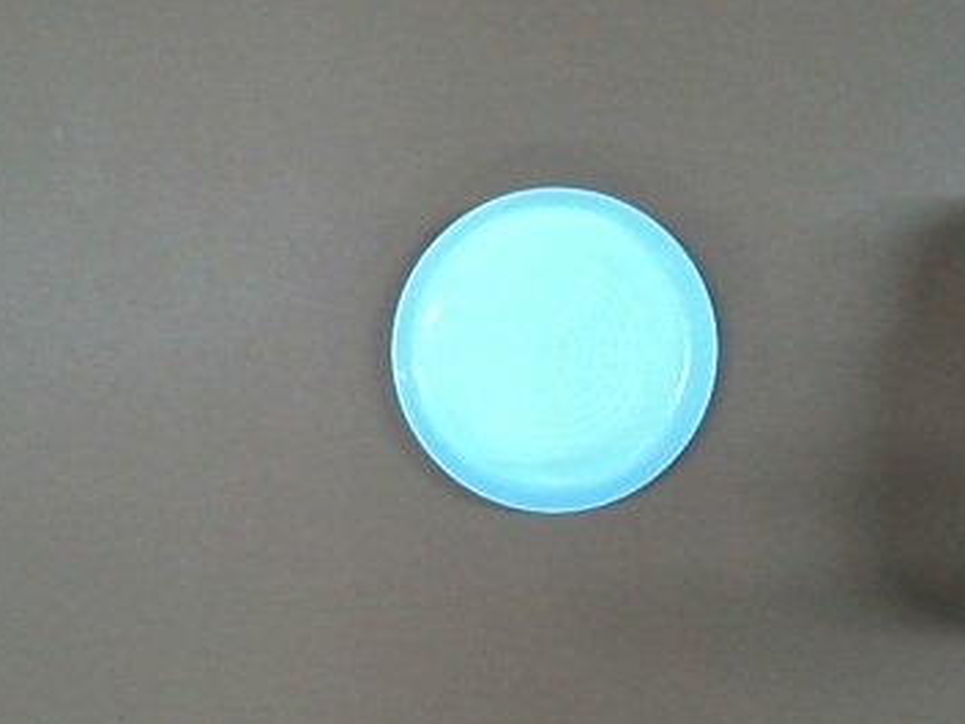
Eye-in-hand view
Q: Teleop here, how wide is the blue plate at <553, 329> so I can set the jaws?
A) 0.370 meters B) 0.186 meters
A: B)
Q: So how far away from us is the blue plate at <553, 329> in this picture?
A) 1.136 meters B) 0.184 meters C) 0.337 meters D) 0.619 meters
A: D)
